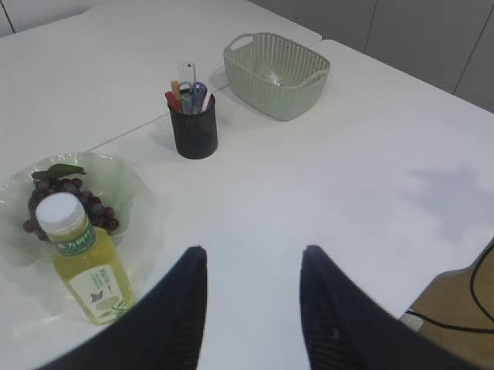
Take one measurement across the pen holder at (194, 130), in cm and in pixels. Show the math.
True span ≈ 7.6 cm
Edge pixels: (174, 132), (215, 124)
Apparent span = sqrt((215 - 174)^2 + (132 - 124)^2) = 42 px
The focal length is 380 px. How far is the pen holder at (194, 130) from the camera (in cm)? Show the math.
Depth = focal length * true span / apparent span = 380 * 7.6 / 42 = 68.8 cm
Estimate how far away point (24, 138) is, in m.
0.743
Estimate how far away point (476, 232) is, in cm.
59.2
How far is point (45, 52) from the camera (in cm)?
96.4
